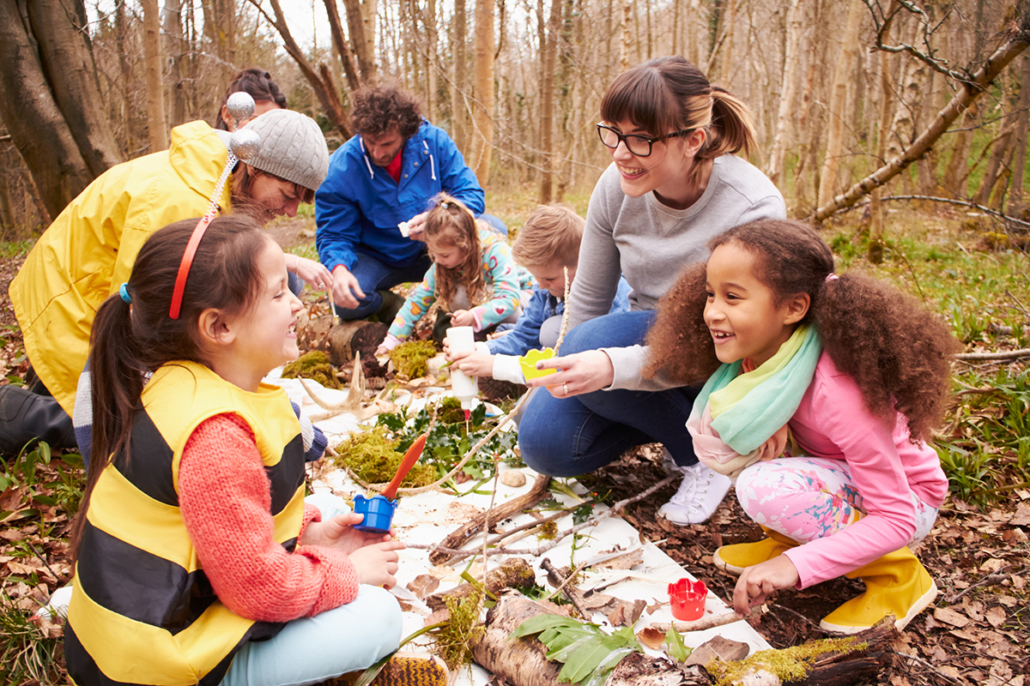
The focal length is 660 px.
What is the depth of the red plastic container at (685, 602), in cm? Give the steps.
Endpoints: (686, 577), (686, 621)
Physical size ≈ 11.9 cm
Size in pixels = 621 - 577 = 44 px
Depth = focal length · physical size / size in pixels = 660 · 11.9 / 44 = 178.5 cm
